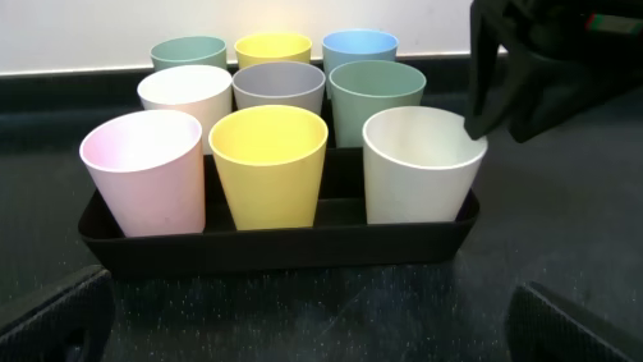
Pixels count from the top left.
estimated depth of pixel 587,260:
30.5 cm.
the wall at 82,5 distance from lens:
44.5 cm.
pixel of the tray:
274,246
